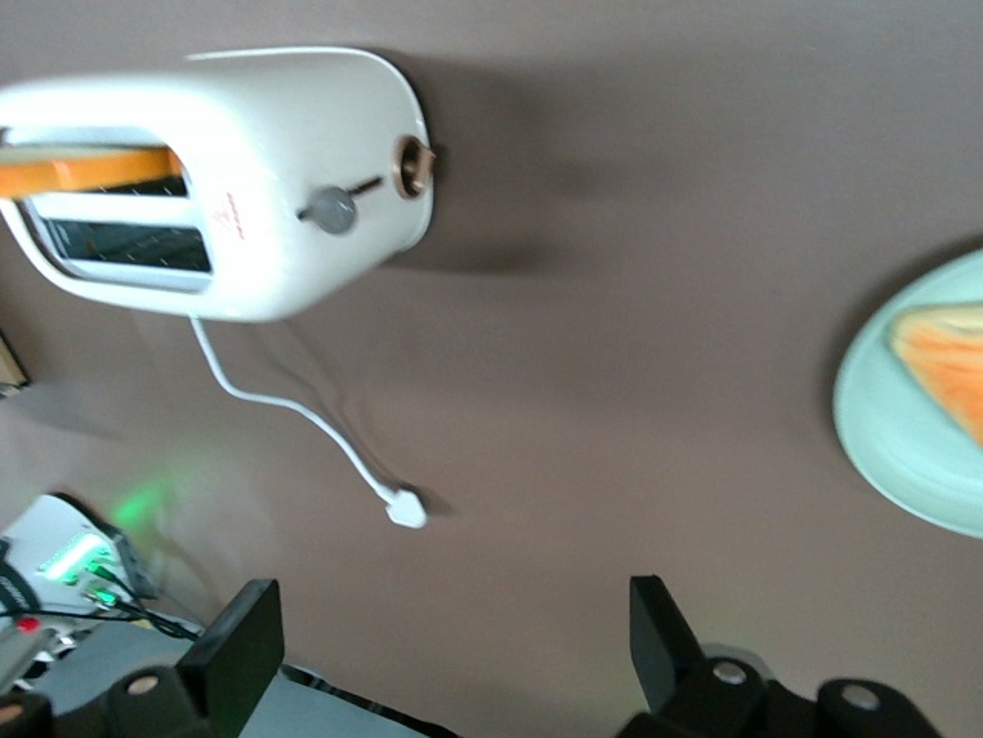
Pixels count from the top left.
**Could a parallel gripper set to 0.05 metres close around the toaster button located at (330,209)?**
yes

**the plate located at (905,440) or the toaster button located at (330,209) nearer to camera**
the toaster button

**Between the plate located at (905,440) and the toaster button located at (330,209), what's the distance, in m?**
0.370 metres

